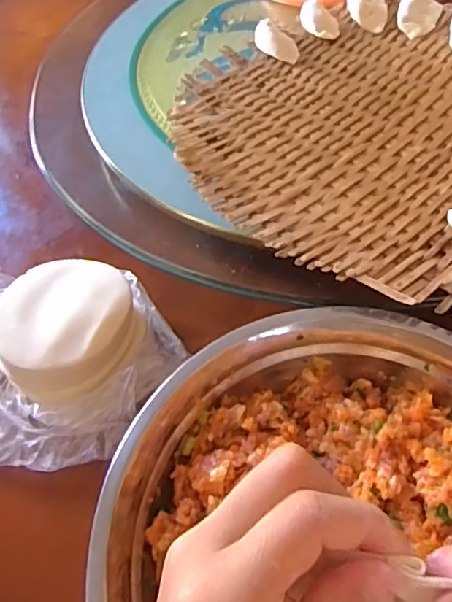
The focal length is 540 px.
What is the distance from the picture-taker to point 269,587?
0.509 ft

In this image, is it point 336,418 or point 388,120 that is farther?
point 388,120

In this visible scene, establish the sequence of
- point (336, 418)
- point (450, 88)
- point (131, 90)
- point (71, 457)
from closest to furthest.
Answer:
point (336, 418) < point (71, 457) < point (450, 88) < point (131, 90)

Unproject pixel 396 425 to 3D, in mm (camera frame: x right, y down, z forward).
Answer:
(98, 71, 313)

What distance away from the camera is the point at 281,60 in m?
0.52

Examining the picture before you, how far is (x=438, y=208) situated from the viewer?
15.16 inches

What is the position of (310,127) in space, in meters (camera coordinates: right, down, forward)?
(0.074, -0.152, 0.456)

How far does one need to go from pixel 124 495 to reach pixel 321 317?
0.15 meters

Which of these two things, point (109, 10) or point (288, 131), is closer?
point (288, 131)

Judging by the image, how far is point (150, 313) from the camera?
40.5 centimetres

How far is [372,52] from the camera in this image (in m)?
0.52

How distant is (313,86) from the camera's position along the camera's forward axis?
0.50 metres

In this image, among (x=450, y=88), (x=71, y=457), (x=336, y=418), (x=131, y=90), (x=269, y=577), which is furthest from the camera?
(x=131, y=90)

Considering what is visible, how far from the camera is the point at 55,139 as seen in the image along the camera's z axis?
20.20 inches

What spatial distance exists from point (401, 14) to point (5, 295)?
1.523 ft

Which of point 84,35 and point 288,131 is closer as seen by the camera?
point 288,131

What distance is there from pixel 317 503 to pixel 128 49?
1.845ft

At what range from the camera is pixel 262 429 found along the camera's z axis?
322 millimetres

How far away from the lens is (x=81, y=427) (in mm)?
349

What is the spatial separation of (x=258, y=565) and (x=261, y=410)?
169 millimetres

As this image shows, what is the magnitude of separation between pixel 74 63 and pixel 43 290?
33.8 cm

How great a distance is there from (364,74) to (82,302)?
0.35m

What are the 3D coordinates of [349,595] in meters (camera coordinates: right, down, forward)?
(0.036, 0.085, 0.164)
